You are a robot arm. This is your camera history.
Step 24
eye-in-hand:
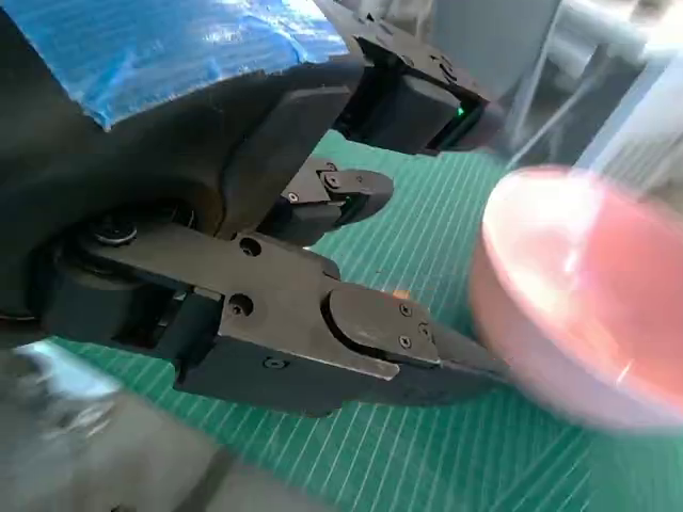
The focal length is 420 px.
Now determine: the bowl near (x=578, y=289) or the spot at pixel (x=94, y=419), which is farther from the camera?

The bowl near (x=578, y=289) is deeper.

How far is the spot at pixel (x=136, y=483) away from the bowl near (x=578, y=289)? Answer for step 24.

Around 34.0 centimetres, point to point.

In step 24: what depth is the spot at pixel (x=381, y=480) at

Its depth is about 24.2 centimetres.

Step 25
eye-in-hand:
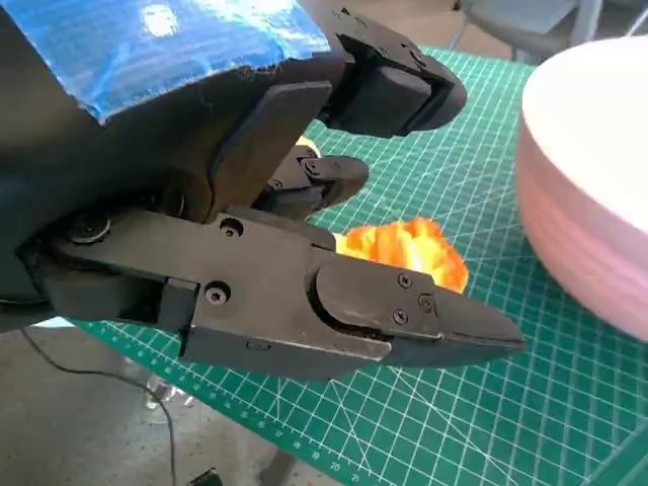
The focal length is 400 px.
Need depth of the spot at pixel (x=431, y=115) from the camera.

Estimated at 12.5 centimetres.

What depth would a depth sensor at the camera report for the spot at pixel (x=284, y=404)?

Roughly 19.3 centimetres.

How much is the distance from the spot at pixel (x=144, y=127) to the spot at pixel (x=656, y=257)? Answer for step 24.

approx 37.3 centimetres

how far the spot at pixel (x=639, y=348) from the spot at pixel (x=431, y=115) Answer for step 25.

Estimated: 17.9 centimetres.

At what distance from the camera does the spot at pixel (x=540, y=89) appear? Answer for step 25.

19.0 centimetres, roughly.

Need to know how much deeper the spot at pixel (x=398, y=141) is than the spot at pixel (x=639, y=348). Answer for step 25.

12.5 centimetres farther.

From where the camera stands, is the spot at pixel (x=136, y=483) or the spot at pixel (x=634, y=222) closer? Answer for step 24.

Closer: the spot at pixel (x=136, y=483)

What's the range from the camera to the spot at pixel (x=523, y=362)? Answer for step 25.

Approximately 20.2 centimetres.

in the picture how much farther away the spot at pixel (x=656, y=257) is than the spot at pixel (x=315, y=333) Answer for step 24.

By about 24.2 centimetres.

